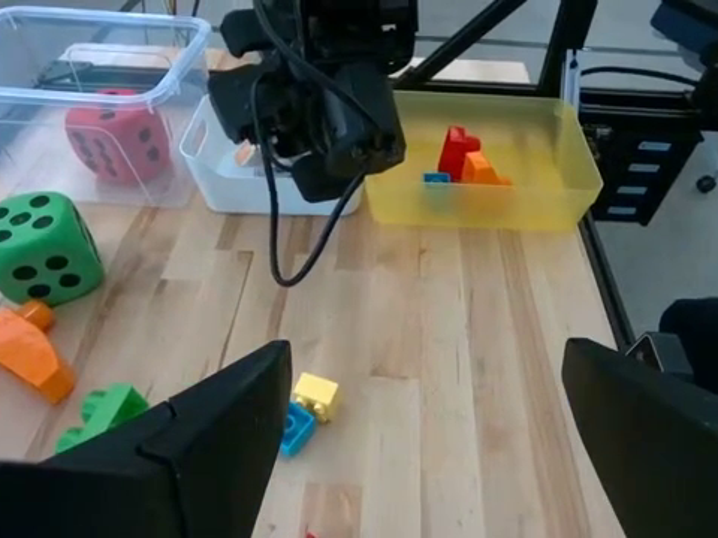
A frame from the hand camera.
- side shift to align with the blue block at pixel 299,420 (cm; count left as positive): 8.0
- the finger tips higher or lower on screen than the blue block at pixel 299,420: higher
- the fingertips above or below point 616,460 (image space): above
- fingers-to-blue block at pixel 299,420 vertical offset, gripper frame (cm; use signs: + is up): -18.1
